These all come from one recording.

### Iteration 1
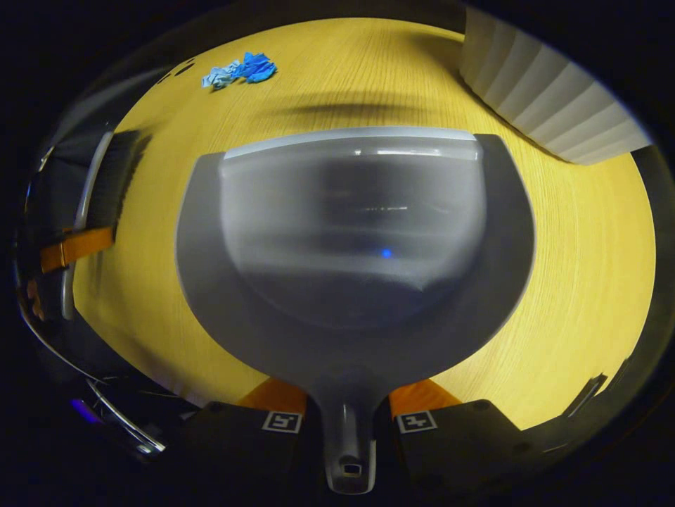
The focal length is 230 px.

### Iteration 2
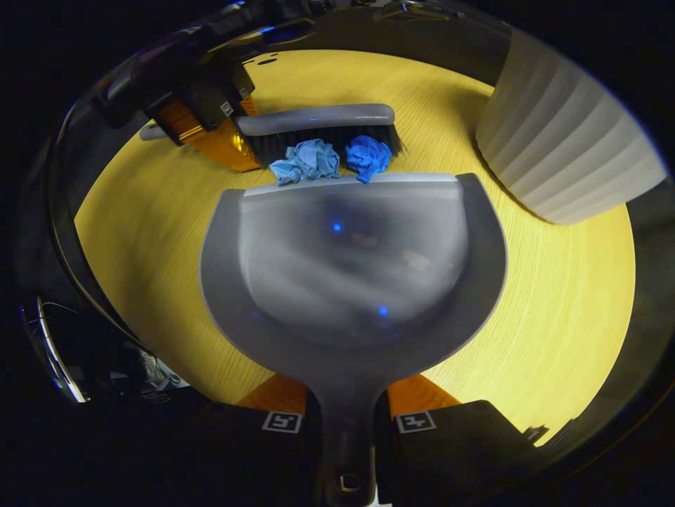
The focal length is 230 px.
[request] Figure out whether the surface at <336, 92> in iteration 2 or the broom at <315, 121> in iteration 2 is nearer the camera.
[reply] The broom at <315, 121> in iteration 2.
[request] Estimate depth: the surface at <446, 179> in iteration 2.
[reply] About 15.8 centimeters.
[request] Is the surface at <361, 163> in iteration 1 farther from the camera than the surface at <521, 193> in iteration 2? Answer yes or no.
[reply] No.
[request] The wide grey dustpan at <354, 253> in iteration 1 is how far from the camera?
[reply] About 13.6 centimeters.
